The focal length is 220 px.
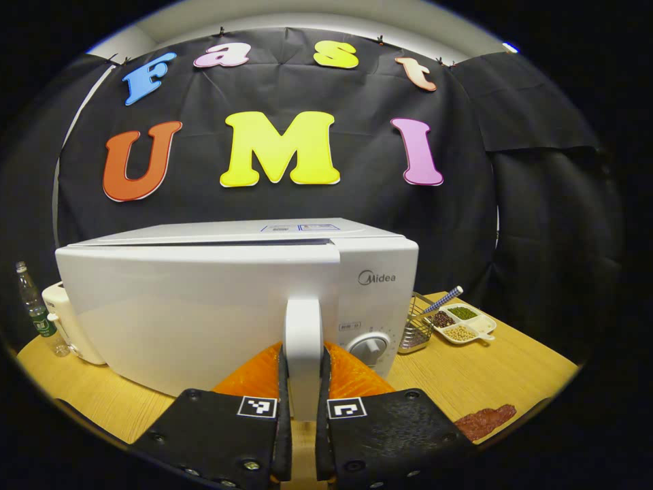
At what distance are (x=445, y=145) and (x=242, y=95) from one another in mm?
729

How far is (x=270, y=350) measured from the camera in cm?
12.1

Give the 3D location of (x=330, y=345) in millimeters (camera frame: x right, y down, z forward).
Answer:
(4, 75, 130)

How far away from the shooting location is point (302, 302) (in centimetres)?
13.1

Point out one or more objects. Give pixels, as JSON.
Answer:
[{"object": "wooden counter", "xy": [488, 374]}, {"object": "bottle", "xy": [35, 309]}, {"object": "wire basket", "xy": [416, 327]}]

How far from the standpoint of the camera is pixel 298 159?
58.3cm

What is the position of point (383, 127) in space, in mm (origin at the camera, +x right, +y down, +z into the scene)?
(204, -450, 620)

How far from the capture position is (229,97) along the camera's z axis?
0.490m

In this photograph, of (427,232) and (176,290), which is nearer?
(176,290)

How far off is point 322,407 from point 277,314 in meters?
0.080

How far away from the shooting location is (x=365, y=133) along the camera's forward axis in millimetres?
612

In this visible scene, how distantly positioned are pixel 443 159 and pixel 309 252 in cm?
74.9

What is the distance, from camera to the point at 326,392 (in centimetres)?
7.7

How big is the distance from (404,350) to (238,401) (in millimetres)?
316

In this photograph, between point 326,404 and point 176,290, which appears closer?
point 326,404

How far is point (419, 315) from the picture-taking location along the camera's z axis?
29.6cm

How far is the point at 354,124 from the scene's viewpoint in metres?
0.603

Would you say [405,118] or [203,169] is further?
[405,118]
